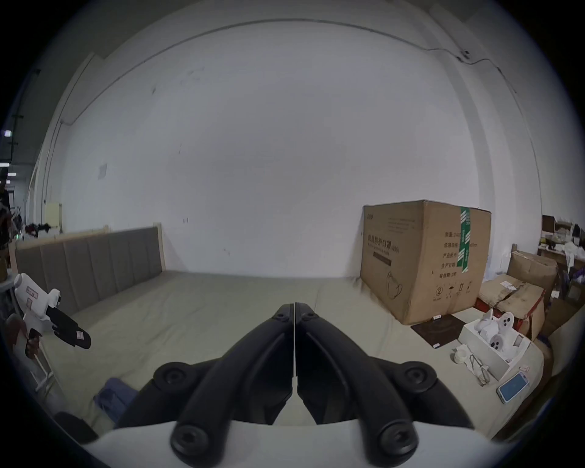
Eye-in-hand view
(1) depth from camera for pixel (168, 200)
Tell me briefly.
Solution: Somewhere near 110.1 centimeters.
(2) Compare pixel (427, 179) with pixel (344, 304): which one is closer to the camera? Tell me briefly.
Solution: Pixel (344, 304) is the nearer one.
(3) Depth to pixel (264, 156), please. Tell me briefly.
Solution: Roughly 106.4 centimeters from the viewpoint.
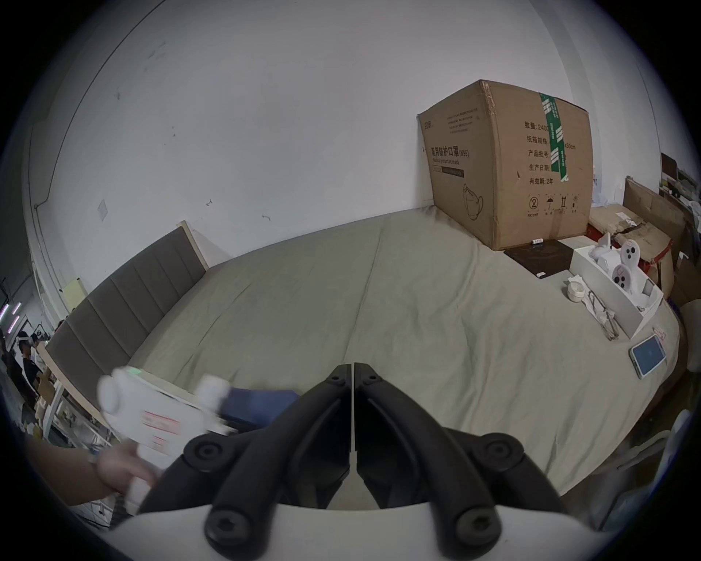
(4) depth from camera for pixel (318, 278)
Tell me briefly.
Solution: Somewhere near 64.3 centimeters.
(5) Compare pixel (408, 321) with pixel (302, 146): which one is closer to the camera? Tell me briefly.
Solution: Pixel (408, 321) is the nearer one.
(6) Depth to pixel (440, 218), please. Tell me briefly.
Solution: Roughly 83.0 centimeters from the viewpoint.
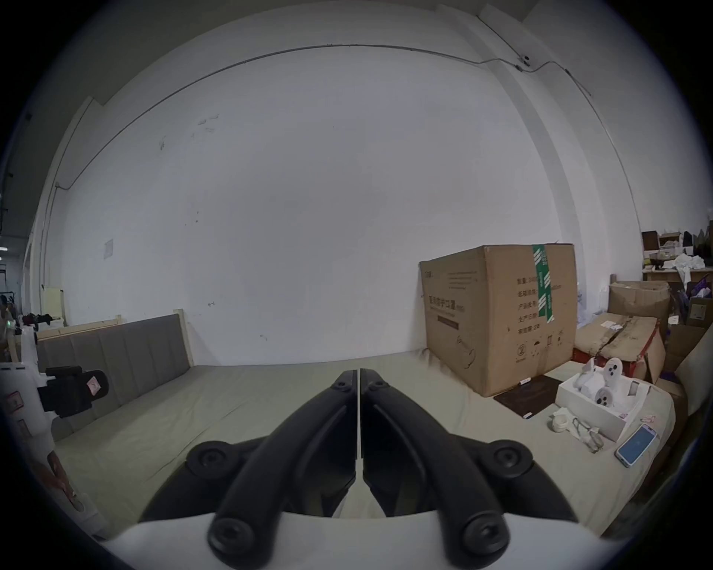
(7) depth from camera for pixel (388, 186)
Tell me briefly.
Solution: Somewhere near 113.7 centimeters.
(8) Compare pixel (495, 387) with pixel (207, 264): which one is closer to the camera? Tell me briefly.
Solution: Pixel (495, 387) is the nearer one.
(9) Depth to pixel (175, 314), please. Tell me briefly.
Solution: Roughly 100.1 centimeters from the viewpoint.
